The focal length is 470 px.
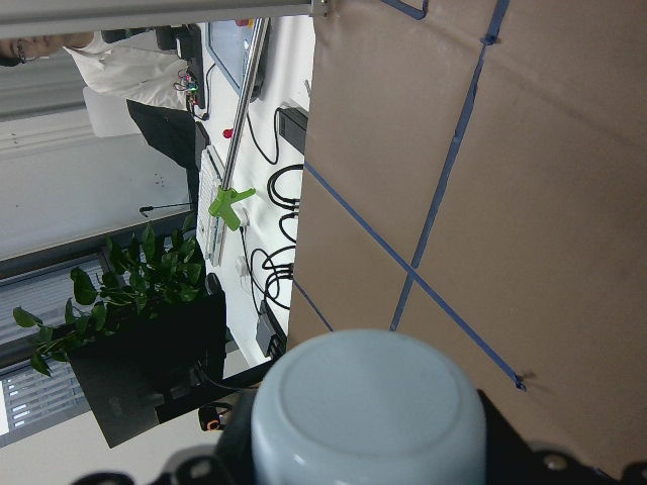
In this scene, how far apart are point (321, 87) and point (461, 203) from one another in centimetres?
24.2

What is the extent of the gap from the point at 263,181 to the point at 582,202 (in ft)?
2.451

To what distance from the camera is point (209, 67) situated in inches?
41.85

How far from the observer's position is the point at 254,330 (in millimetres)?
1383

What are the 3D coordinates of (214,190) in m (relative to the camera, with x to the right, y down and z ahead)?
(-0.283, -0.133, 1.200)

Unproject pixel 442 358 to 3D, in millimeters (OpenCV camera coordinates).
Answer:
(33, 32, 131)

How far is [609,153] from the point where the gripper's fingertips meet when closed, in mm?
253

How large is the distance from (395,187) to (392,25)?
0.158 m

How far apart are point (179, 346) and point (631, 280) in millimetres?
909

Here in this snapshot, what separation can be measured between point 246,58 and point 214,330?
1.938ft

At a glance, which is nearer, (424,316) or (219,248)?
(424,316)

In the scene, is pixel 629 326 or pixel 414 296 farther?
pixel 414 296

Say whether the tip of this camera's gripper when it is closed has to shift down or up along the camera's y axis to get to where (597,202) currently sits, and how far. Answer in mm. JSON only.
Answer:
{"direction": "up", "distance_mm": 85}

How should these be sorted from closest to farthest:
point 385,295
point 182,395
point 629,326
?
1. point 629,326
2. point 385,295
3. point 182,395

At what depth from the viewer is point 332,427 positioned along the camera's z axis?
0.109 meters

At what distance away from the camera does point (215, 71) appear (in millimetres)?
1040

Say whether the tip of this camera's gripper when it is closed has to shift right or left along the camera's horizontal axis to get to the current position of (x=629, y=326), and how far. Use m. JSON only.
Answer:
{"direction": "right", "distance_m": 0.201}

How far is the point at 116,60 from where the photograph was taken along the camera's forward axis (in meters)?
1.346

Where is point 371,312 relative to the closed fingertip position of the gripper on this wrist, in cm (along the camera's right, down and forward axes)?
(4.9, 3.6, 46.6)

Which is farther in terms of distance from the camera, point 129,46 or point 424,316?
point 129,46

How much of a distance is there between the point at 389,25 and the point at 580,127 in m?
0.210

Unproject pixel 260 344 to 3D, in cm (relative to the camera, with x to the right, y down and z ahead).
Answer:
(-17.5, 27.3, 126.4)

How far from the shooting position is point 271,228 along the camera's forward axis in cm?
103.8

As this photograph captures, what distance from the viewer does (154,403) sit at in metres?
1.123

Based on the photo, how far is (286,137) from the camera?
784mm

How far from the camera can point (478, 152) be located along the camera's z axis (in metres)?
0.395

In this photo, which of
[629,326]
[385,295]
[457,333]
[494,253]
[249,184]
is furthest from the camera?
[249,184]
